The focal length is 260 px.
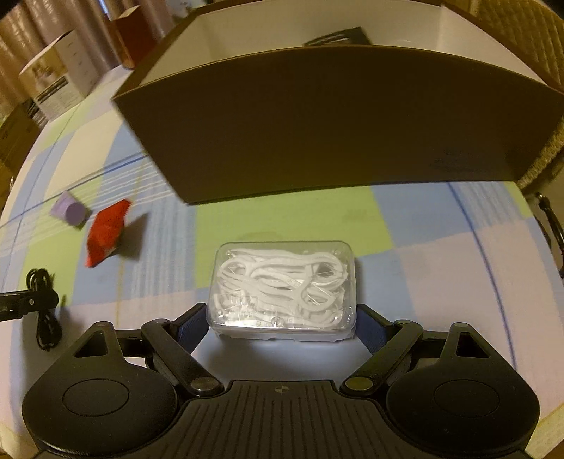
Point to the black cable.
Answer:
(49, 332)

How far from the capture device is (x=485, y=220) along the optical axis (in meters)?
0.18

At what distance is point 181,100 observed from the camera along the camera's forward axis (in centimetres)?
12.8

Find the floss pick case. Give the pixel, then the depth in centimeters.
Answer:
[284,288], 13.6 centimeters

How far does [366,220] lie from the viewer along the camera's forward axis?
193 mm

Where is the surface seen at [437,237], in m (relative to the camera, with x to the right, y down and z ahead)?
(0.121, -0.006, 0.177)

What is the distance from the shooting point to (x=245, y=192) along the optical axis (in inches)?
8.33

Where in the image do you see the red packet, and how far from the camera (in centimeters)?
(106, 233), 18.6 centimeters

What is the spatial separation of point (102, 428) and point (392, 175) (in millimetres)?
224

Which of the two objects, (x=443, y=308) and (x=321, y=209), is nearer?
(x=443, y=308)

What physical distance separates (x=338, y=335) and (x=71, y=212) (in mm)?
293

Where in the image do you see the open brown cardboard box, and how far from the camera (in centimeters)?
(335,117), 14.5 centimeters

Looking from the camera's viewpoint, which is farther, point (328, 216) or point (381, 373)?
point (328, 216)

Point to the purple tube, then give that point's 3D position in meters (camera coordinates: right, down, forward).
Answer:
(69, 210), at (-0.235, -0.038, 0.221)

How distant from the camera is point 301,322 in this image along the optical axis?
12.6 centimetres

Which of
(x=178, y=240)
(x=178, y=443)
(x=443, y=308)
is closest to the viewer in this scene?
(x=178, y=443)

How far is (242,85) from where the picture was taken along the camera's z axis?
12.4 cm

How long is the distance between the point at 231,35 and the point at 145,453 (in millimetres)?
404

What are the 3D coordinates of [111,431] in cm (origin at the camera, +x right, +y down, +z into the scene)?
(-3.4, 3.7, 3.4)

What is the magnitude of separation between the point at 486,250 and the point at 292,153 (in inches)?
6.74

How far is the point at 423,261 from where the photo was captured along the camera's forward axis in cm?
17.1

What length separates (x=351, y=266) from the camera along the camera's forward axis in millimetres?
137
